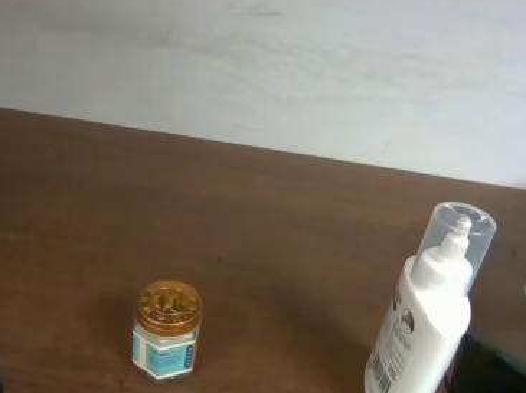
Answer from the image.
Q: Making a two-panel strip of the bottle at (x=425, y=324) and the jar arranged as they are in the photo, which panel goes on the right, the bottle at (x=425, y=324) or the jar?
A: The bottle
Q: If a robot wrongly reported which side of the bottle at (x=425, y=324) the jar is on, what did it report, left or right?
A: Right
